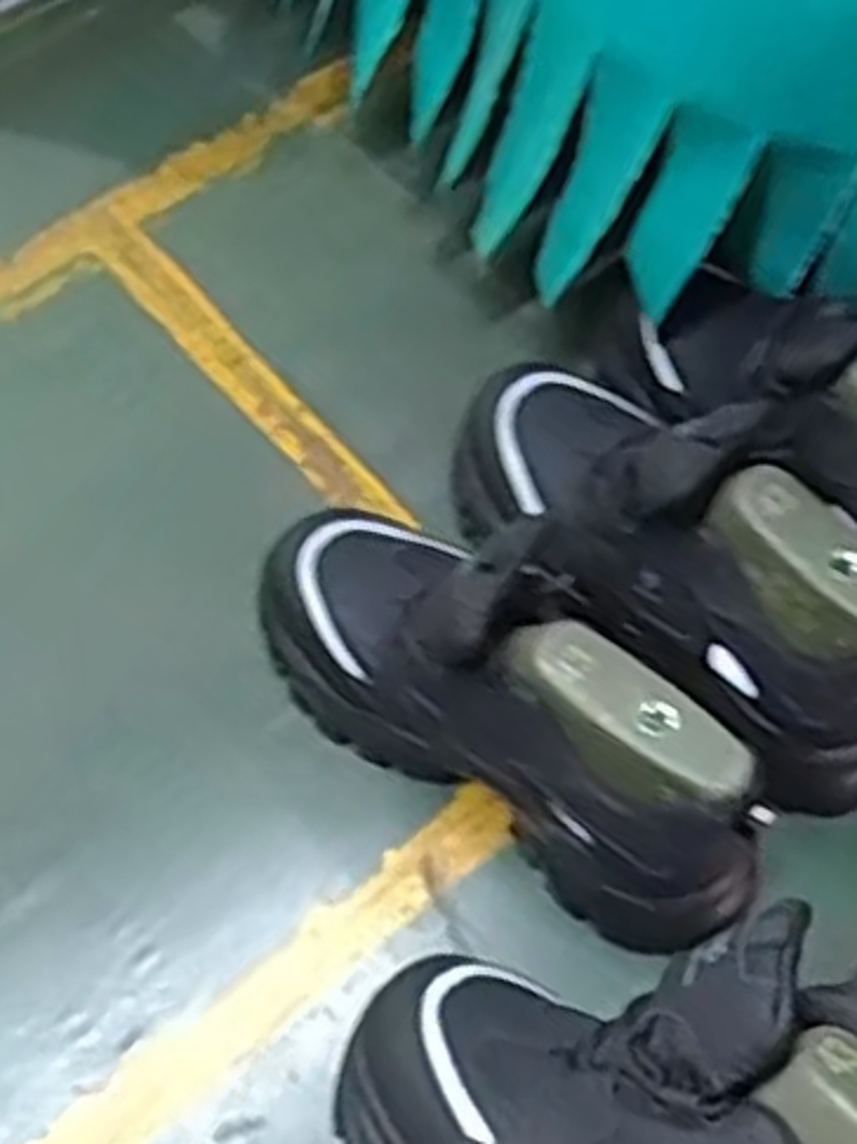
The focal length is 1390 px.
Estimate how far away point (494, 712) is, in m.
0.632
